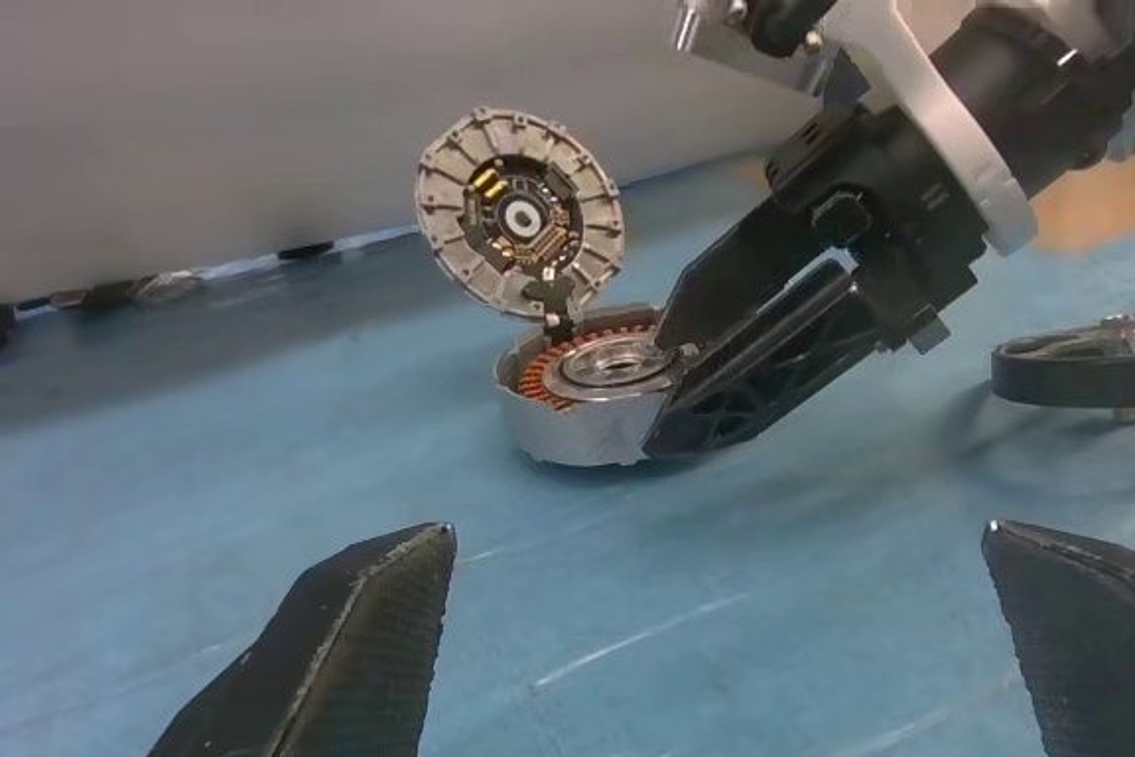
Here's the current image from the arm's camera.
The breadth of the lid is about three inches.
